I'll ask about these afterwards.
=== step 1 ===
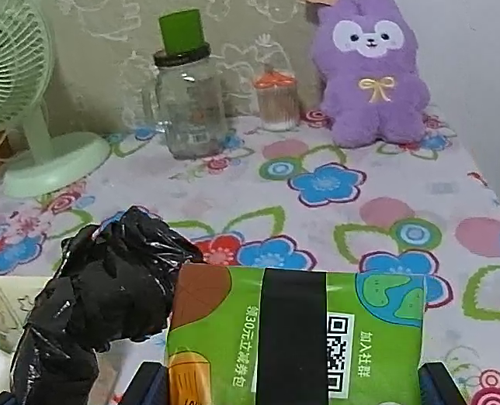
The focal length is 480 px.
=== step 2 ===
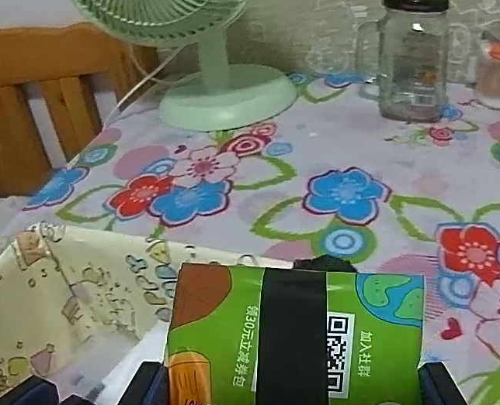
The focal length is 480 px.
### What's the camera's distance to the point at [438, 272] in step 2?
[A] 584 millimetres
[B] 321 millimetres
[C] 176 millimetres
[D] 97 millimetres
[B] 321 millimetres

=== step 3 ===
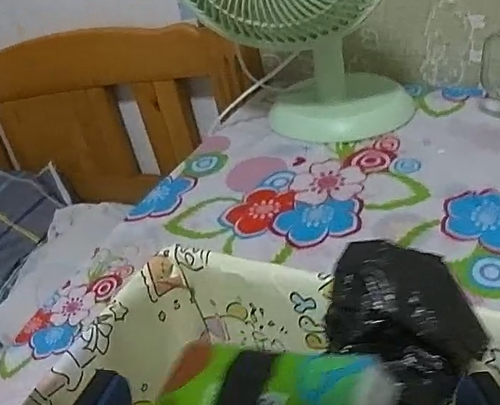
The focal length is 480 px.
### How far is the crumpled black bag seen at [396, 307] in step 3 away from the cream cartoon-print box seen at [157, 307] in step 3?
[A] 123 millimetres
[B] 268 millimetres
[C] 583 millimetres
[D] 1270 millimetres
[A] 123 millimetres

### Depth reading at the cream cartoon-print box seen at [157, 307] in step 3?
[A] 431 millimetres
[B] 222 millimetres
[B] 222 millimetres

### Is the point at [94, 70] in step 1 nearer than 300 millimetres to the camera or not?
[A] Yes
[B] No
[B] No

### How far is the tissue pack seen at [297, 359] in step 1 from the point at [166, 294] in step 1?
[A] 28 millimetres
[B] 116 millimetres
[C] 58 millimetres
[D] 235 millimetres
[C] 58 millimetres

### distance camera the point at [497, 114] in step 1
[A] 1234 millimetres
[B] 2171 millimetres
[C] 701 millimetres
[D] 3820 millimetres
[C] 701 millimetres

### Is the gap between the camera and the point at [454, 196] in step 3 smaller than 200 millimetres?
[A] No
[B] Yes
[A] No

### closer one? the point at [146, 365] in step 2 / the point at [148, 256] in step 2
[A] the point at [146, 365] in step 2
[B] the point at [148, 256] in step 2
[A] the point at [146, 365] in step 2

